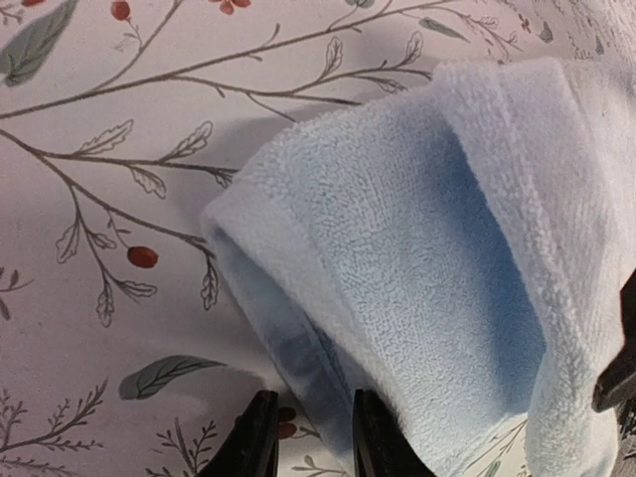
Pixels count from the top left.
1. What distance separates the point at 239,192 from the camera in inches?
~3.3 inches
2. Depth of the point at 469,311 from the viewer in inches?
~4.1 inches
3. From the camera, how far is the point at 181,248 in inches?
~3.3 inches
